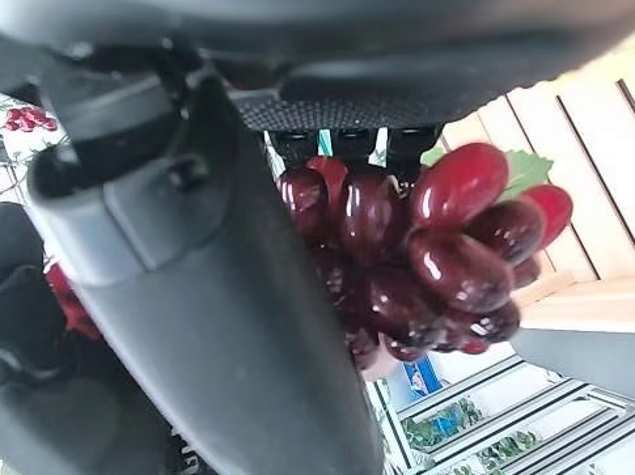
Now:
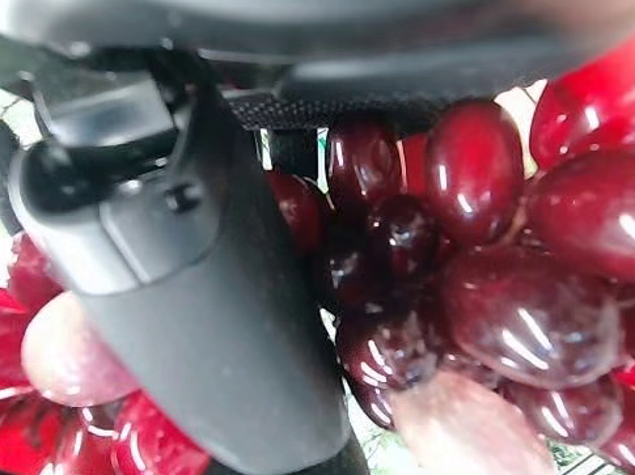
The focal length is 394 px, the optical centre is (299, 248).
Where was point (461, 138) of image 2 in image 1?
moved
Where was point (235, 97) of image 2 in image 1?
on the gripper
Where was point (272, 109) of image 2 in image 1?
on the gripper
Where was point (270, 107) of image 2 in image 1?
on the gripper
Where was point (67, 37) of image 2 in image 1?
on the gripper
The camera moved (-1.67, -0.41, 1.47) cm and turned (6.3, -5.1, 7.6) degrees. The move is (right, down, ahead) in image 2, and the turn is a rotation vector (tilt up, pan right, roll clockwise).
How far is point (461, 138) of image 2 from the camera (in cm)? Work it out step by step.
In image 1: it moved, so can't triangulate
Estimated depth ≈ 8.0 cm
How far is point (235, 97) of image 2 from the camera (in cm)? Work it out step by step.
In image 1: it moves with the camera, so can't triangulate
Estimated depth ≈ 7.0 cm
